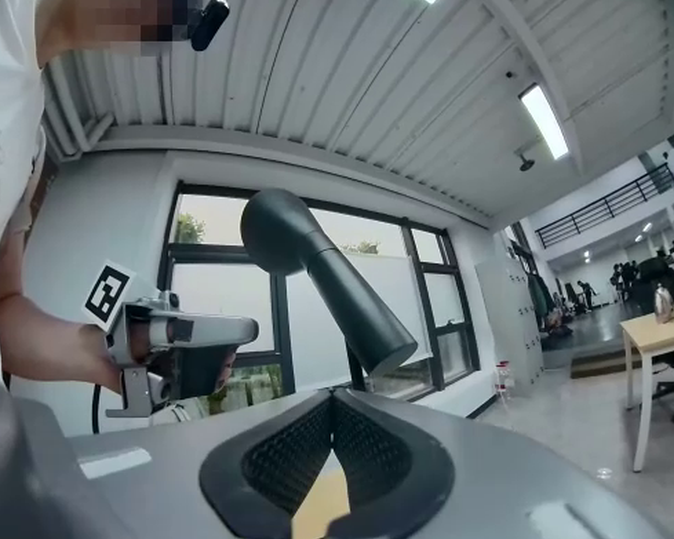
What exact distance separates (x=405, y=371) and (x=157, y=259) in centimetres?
247.0

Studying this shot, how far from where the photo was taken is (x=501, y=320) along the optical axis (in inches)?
87.85

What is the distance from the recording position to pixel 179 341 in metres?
0.157

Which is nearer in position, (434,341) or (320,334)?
(320,334)

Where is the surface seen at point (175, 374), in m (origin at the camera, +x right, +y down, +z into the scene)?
(-0.171, 0.108, 0.170)

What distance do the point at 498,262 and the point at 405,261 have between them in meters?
1.267

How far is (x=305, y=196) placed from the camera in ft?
7.018

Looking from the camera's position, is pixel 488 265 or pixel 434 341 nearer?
pixel 434 341

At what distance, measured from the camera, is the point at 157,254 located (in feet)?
3.983

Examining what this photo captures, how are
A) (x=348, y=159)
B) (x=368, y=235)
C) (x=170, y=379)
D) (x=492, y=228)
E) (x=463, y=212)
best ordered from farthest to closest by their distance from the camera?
(x=492, y=228) → (x=463, y=212) → (x=368, y=235) → (x=348, y=159) → (x=170, y=379)

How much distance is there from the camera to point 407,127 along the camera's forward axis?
1.754 meters

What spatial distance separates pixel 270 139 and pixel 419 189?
180.1 centimetres

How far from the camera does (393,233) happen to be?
103.54 inches

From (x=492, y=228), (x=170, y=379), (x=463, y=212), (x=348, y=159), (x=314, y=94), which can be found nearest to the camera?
(x=170, y=379)

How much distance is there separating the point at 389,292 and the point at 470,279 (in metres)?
1.422

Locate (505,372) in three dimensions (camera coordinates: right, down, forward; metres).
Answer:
(2.092, 1.228, 1.983)

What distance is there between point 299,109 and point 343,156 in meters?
0.659

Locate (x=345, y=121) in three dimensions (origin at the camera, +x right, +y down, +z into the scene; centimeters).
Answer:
(7.8, -131.1, 166.5)

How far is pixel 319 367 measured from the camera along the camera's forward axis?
1595mm

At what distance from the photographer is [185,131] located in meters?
1.342

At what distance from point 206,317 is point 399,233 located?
8.963 feet

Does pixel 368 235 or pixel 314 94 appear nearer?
pixel 314 94

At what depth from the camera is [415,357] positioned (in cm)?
207.1
